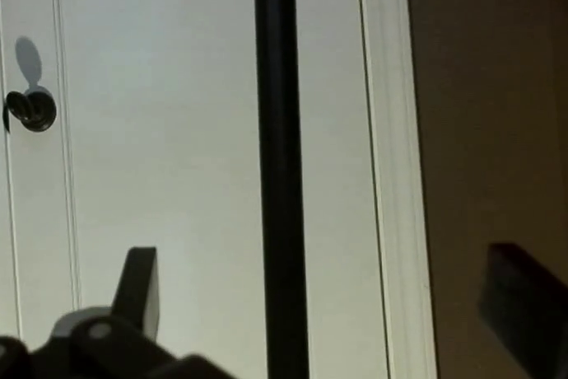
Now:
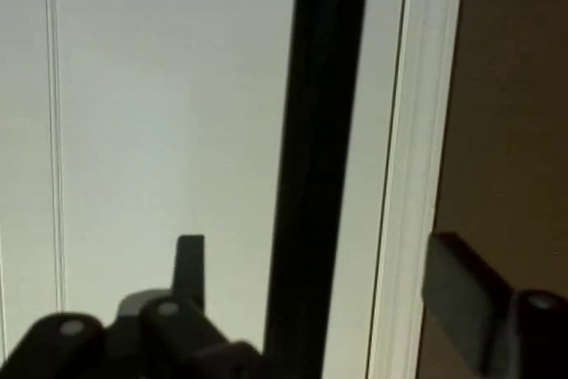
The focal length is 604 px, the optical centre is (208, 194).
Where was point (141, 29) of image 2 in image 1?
[147, 163]
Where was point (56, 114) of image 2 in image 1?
[74, 246]
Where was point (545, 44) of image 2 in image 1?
[495, 138]
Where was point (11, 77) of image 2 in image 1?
[33, 217]
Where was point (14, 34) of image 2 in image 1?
[35, 179]
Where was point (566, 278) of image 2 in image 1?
hidden
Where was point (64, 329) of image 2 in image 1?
on the gripper
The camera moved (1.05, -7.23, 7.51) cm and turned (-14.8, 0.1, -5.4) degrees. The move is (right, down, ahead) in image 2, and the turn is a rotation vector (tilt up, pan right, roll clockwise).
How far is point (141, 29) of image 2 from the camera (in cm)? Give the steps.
In image 1: (147, 163)
Lens distortion: small
Without the rotation = (147, 163) rotated by (14.8, -0.1, 5.4) degrees = (154, -5)
Disparity in y = -5 − 29 = -34 px
Pixels from centre = -5 − 194 = -199 px
Depth = (focal length × move down − pixels from centre × move ahead) / disparity = (604 × (-7.23) − (-199) × 7.51) / (-34) = (-4366.92 − (-1494.49)) / (-34) = -2872.43 / (-34) = 84.5 cm
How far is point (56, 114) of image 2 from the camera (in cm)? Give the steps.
In image 1: (74, 246)
Lens distortion: small
Without the rotation = (74, 246) rotated by (14.8, -0.1, 5.4) degrees = (74, 76)
Disparity in y = 76 − 114 = -38 px
Pixels from centre = 76 − 194 = -118 px
Depth = (focal length × move down − pixels from centre × move ahead) / disparity = (604 × (-7.23) − (-118) × 7.51) / (-38) = (-4366.92 − (-886.18)) / (-38) = -3480.74 / (-38) = 91.6 cm
